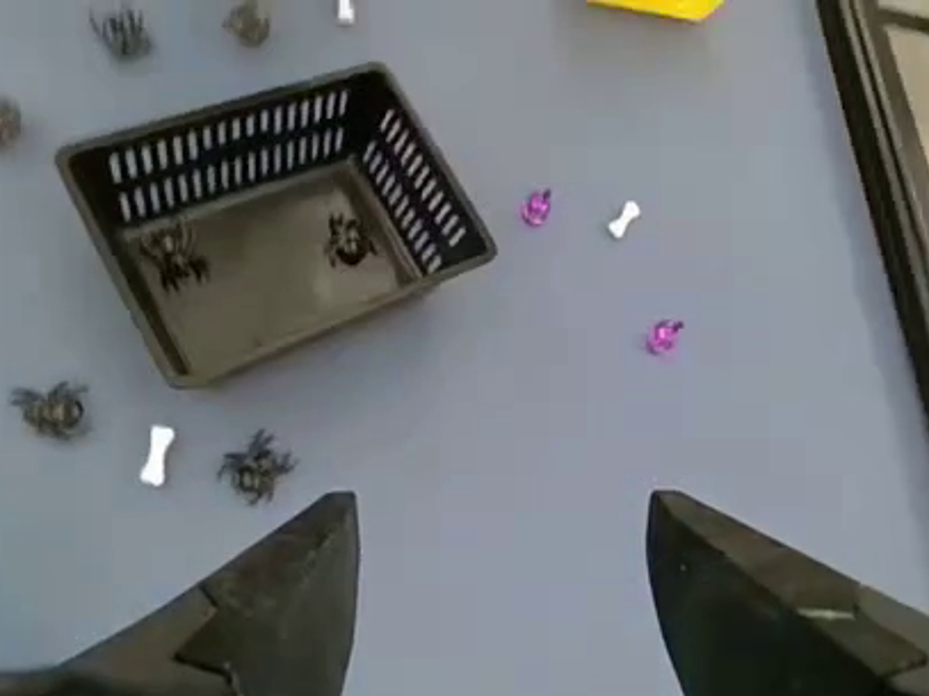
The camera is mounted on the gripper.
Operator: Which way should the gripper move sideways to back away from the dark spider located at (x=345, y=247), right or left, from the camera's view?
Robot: Right.
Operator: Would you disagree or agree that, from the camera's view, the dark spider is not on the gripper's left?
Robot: Disagree.
